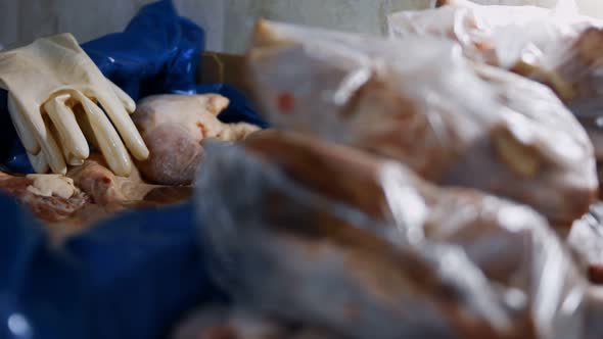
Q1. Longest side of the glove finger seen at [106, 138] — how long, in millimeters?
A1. 85 mm

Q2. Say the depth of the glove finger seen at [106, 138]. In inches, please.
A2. 40.4 in

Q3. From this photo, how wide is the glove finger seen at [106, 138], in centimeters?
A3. 1.9 cm

